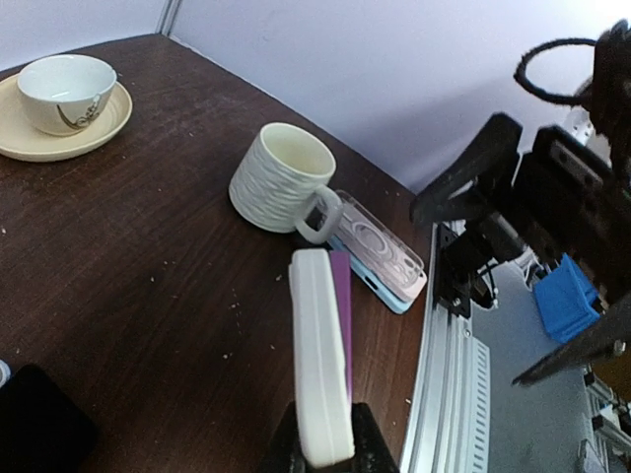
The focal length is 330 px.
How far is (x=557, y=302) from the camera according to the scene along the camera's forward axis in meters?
0.562

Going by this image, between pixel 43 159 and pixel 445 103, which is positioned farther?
pixel 445 103

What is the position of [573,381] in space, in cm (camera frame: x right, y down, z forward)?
(51.3, 27.8, 51.3)

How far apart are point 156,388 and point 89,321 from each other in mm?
73

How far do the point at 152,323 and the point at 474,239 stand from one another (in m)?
0.428

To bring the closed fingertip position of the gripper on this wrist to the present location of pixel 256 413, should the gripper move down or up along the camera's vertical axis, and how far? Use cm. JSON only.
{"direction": "down", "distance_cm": 7.6}

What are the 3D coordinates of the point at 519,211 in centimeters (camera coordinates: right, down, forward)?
(12.0, -2.2, 17.9)

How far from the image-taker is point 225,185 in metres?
0.374

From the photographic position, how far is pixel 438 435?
29.4 cm

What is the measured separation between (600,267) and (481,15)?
0.534 m

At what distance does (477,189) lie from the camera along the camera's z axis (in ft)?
0.614

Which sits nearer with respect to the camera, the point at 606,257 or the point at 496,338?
the point at 606,257

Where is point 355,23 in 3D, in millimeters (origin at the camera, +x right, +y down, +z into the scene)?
(58, -417, 522)

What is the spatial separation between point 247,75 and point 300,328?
2.086 feet

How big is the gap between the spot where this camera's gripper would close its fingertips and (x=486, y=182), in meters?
0.157

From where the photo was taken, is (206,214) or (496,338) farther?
(496,338)

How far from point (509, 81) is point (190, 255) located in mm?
594

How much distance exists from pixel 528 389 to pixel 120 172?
24.70 inches

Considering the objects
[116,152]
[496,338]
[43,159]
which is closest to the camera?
[43,159]

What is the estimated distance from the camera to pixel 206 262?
0.297 metres

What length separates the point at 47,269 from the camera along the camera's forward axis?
20.5 centimetres

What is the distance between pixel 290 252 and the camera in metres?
0.359

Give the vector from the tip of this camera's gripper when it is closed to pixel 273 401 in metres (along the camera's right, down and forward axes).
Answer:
(-0.042, 0.071, 0.152)

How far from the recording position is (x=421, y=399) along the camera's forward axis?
1.040ft

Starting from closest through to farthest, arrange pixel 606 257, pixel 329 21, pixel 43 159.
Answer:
pixel 606 257, pixel 43 159, pixel 329 21

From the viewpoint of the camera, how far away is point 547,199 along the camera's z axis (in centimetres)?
16.2

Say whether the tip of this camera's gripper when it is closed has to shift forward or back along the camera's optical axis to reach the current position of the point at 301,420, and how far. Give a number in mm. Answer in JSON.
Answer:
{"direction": "back", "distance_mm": 28}
